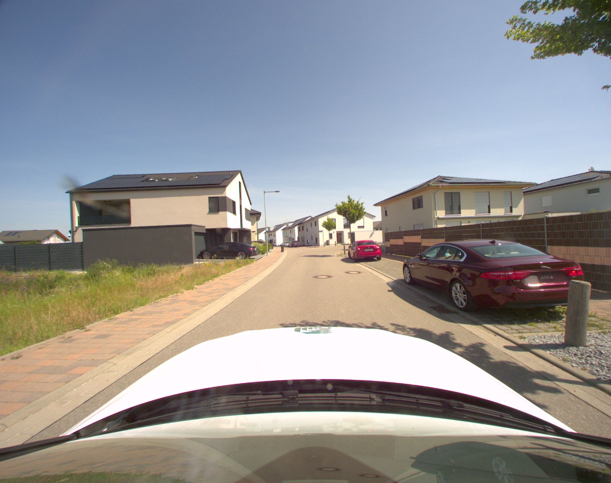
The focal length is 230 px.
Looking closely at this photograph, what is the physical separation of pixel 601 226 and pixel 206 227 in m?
21.9

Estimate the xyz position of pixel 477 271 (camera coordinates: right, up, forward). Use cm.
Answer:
(316, -57, 431)

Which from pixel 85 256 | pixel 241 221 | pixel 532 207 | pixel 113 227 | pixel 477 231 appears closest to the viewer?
pixel 477 231

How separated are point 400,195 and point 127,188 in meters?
26.3

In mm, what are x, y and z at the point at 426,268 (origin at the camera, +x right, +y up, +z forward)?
(3123, -762, 6134)

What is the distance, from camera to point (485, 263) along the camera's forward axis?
422 cm

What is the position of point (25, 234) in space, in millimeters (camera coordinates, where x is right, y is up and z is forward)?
(-80584, 1497, 64721)

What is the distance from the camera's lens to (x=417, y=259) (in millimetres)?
6885

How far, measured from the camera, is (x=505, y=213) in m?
22.1

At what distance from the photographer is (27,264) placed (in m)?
17.5

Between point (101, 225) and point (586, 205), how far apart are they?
47360 mm

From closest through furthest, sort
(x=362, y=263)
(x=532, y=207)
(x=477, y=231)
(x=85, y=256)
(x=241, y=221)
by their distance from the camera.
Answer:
1. (x=477, y=231)
2. (x=362, y=263)
3. (x=85, y=256)
4. (x=241, y=221)
5. (x=532, y=207)

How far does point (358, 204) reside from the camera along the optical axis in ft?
66.4

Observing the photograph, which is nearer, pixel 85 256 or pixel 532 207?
pixel 85 256

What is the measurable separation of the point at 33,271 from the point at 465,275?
27129mm

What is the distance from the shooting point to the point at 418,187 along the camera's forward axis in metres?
24.2

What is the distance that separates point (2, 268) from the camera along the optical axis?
17.5m

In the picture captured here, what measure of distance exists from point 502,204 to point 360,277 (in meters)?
21.6

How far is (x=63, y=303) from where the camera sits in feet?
16.3

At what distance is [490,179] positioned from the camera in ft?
75.2

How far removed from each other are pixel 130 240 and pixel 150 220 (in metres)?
3.02

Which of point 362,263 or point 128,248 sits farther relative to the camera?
point 128,248

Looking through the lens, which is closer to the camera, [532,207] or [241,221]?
[241,221]
